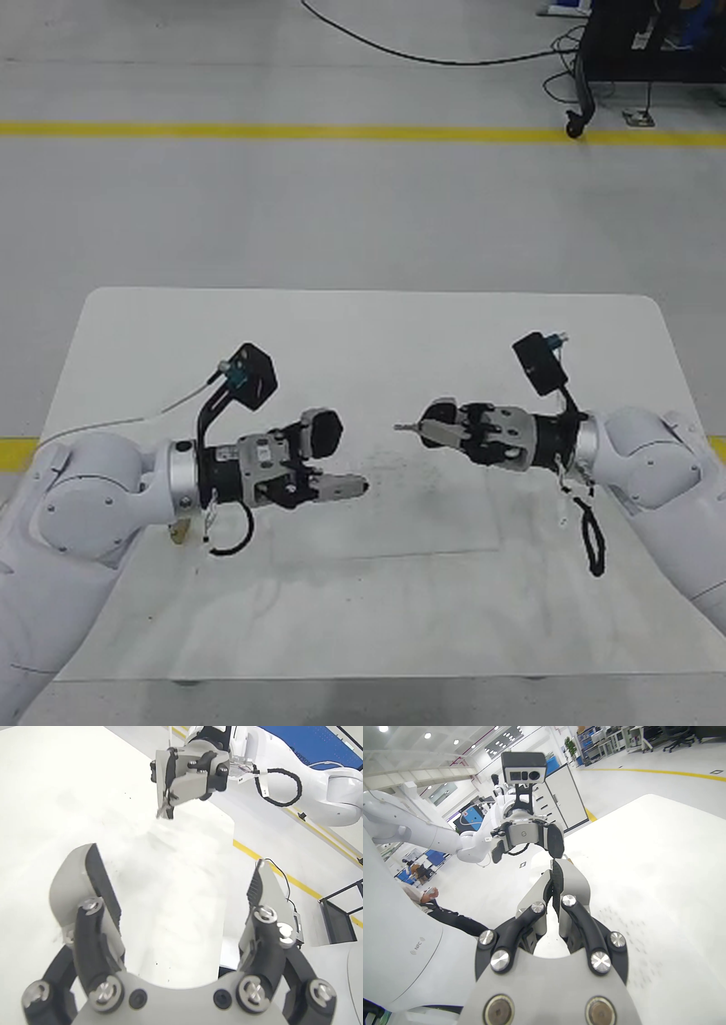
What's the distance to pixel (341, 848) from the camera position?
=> 360.7 centimetres
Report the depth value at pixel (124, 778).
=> 49.0 centimetres
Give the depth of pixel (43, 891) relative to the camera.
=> 27.6 centimetres
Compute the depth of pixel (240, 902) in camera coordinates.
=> 154.3 centimetres
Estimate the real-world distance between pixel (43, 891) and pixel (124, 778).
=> 34.5 centimetres
